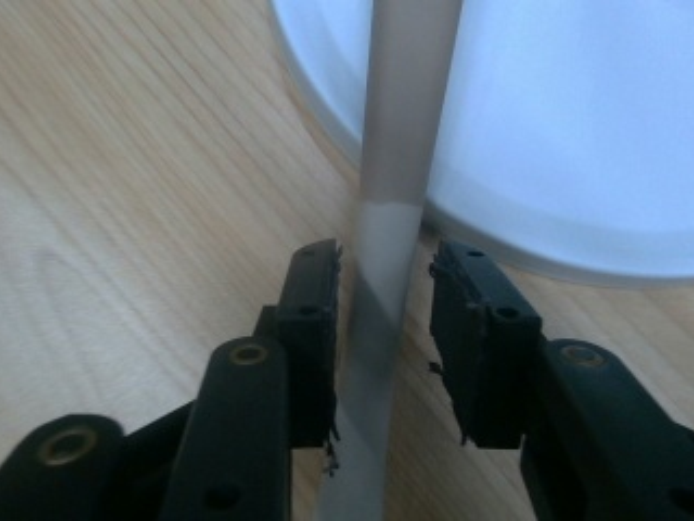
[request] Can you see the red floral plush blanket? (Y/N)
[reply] N
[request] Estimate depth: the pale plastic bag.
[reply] not in frame
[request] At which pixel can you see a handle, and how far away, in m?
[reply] (380,294), 0.093 metres
